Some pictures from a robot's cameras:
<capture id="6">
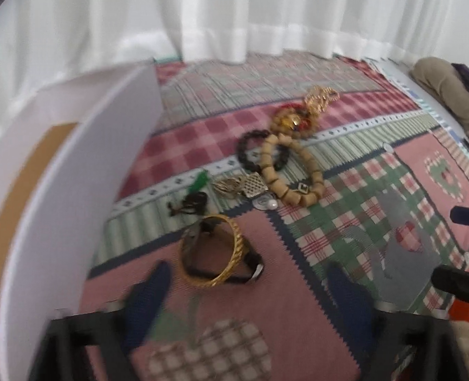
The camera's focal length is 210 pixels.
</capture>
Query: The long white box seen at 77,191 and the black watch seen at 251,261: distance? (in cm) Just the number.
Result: 17.2
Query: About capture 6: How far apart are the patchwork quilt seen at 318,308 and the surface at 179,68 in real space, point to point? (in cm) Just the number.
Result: 51.8
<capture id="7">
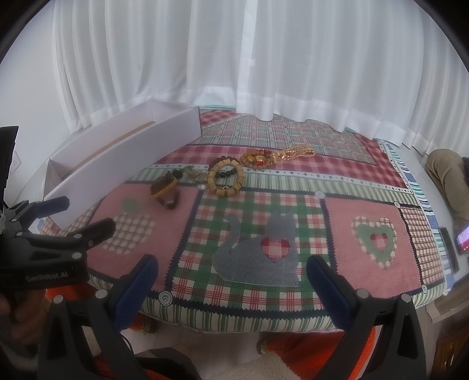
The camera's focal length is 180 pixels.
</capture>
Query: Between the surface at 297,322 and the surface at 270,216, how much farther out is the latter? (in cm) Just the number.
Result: 12.5
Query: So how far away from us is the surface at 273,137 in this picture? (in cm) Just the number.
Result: 50.2
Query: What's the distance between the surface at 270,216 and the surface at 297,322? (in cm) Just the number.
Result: 18.2
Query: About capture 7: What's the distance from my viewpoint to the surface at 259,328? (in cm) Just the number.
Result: 19.0
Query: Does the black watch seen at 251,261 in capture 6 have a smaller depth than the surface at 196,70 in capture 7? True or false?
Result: true
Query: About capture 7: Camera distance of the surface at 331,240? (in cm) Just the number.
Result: 27.0
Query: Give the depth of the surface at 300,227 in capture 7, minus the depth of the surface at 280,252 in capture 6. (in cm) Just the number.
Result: 10.4
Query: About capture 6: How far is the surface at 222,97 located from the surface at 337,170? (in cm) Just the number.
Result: 22.2
